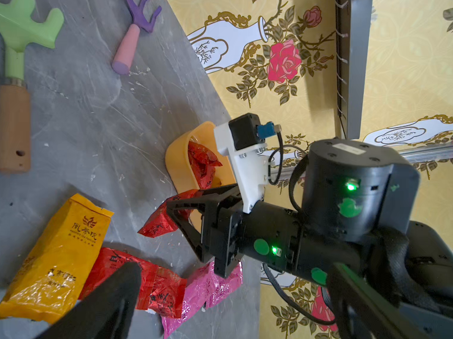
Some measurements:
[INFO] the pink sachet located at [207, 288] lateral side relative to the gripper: Left
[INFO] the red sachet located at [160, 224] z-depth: 0.263 metres
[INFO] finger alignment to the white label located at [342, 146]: 0.089 metres right, 0.027 metres up
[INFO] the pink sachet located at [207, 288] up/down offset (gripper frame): 0.300 metres down
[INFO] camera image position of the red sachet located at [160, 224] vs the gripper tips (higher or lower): Higher
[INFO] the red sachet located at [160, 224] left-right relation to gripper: Left
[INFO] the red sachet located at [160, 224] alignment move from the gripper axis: 0.091 metres left, 0.100 metres down
